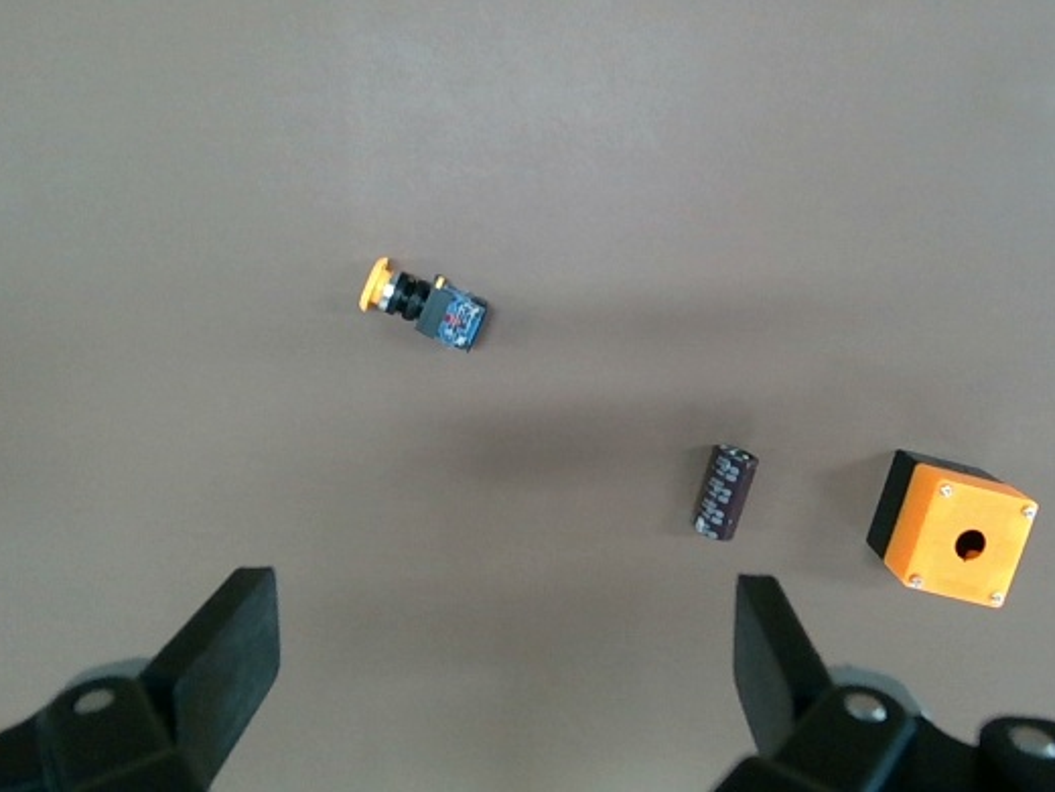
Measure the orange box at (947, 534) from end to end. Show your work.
Physical size ≈ 8.7 cm
Edge pixels: (928, 592), (970, 469)
Apparent size = sqrt((970 - 928)^2 + (592 - 469)^2) = 130 px
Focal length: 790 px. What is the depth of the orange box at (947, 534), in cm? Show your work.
Depth = focal length * physical size / apparent size = 790 * 8.7 / 130 = 52.9 cm
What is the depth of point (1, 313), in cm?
53.7
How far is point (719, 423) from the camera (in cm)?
56.1
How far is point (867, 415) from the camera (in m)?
0.563
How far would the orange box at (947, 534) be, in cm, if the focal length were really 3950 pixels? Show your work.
Depth = focal length * physical size / apparent size = 3950 * 8.7 / 130 = 264.3 cm
